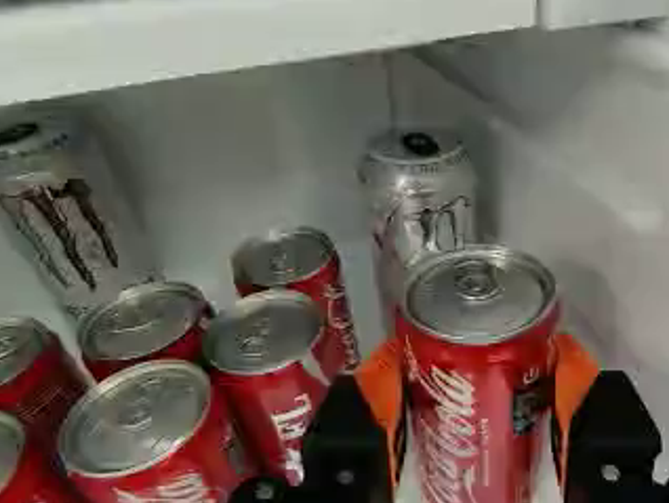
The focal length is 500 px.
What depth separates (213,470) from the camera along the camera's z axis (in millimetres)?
214

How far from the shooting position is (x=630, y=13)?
0.441 ft

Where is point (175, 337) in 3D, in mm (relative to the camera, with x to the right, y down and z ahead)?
(-68, 40, 254)

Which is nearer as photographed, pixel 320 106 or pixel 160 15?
pixel 160 15

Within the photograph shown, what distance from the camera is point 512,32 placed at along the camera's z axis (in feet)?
0.729

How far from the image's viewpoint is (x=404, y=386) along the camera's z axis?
0.535ft

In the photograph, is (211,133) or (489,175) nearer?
(489,175)

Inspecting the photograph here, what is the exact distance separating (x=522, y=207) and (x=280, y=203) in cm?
23.1

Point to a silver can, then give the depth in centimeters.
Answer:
[417,194], 25.8 centimeters

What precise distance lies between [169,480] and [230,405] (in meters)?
0.037

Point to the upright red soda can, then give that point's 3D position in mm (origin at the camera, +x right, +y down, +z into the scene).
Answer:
[472, 447], at (42, 61, 149)

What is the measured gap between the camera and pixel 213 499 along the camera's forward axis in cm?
21.7

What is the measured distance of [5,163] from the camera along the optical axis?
32.7cm

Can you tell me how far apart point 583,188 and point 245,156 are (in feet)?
0.906

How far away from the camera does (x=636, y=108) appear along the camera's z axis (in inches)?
6.15

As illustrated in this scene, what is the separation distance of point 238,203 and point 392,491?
1.048 feet

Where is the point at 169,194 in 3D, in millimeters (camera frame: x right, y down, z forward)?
(-114, -41, 414)

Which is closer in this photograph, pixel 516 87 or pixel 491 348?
pixel 491 348

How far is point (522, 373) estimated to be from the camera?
0.438 ft
